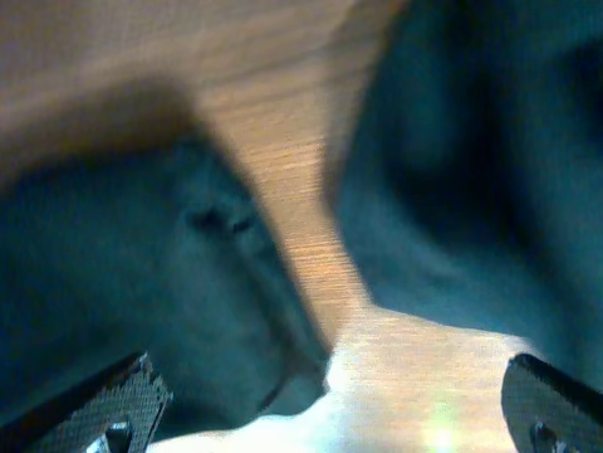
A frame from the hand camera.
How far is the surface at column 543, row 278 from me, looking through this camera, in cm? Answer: About 15.5 centimeters.
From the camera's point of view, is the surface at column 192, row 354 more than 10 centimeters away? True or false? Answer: True.
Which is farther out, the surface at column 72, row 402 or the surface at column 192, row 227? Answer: The surface at column 192, row 227.
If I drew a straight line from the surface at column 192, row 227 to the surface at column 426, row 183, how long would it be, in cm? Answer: About 10.5 centimeters.
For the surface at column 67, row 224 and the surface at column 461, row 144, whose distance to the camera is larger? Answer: The surface at column 67, row 224.
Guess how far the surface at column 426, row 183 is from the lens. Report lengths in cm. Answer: About 14.6 centimeters.
